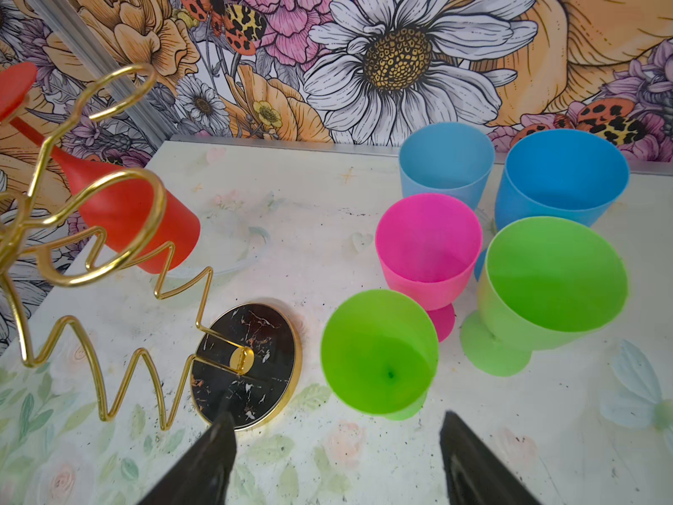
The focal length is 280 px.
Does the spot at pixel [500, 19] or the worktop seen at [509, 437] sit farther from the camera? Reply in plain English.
The farther one is the spot at pixel [500, 19].

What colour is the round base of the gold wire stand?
The round base is black with a gold rim.

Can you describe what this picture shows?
Several brightly coloured plastic goblets stand on a pale floral surface beside a gold wire stand and a red container with a spout, with a bold flower-patterned backdrop behind them.

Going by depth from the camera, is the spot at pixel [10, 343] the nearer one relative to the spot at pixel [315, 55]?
No

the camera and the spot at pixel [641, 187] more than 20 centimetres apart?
Yes

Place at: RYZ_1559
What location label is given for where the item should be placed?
The label given is RYZ_1559.

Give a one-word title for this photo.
Goblets

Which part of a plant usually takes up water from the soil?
The roots

